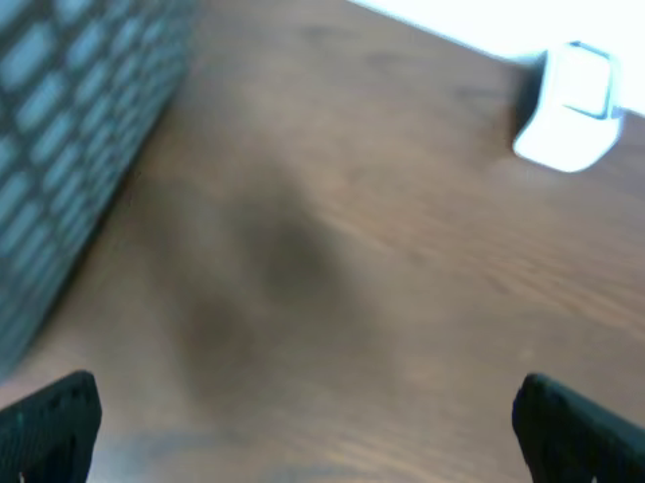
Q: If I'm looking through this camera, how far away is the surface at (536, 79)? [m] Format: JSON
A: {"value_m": 0.518}
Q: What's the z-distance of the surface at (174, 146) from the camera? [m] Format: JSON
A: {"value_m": 0.398}
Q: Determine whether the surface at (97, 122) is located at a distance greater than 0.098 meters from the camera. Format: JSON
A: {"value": true}
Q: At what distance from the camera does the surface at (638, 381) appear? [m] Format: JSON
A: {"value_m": 0.422}
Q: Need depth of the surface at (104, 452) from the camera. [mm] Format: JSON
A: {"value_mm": 280}
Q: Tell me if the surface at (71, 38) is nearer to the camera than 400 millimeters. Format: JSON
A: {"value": true}
